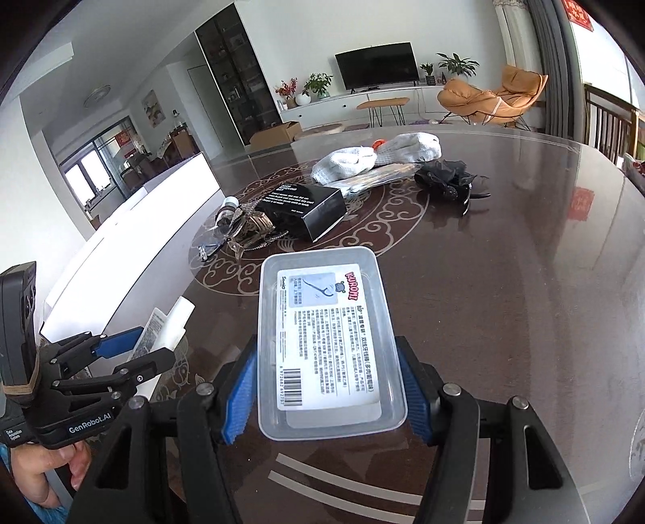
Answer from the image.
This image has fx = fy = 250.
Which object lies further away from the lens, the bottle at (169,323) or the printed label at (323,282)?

the bottle

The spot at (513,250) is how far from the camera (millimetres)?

Somewhere near 170 millimetres.

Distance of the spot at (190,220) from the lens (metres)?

Looks like 0.437 metres.

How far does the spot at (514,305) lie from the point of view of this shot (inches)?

Around 5.5 inches.

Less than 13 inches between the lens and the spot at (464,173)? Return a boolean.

true

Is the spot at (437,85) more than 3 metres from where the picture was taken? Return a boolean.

false

